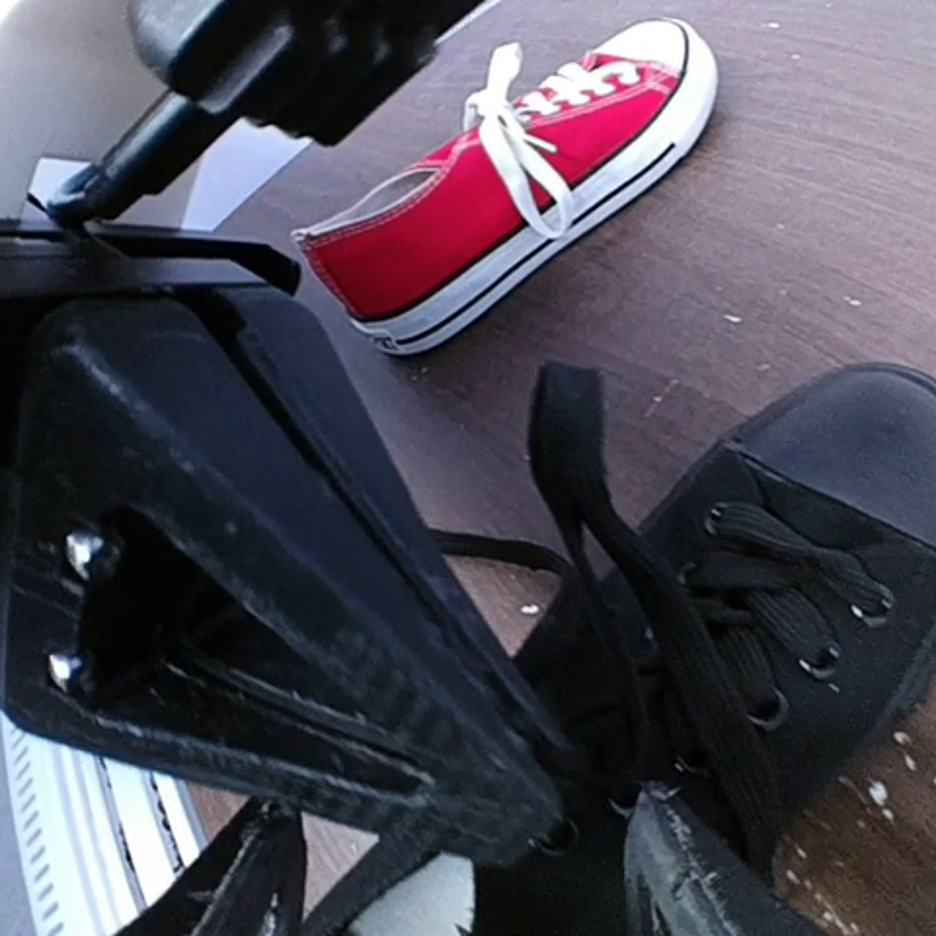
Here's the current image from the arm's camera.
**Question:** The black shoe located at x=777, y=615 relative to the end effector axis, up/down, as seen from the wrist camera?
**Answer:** 0.009 m up

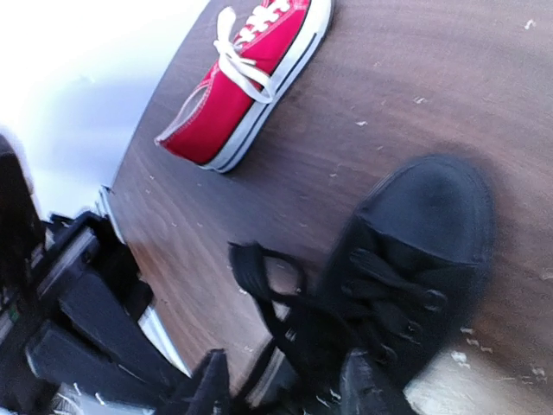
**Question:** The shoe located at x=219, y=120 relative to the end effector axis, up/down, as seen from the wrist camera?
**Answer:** 0.056 m up

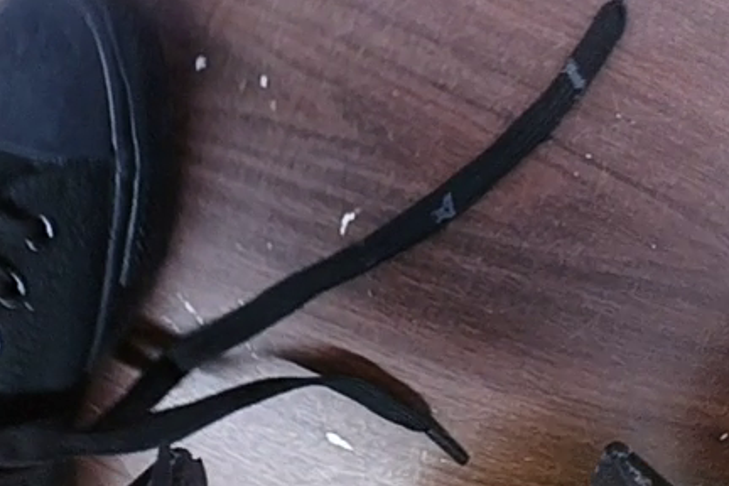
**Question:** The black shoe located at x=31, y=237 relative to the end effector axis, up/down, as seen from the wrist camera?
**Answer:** 0.024 m up

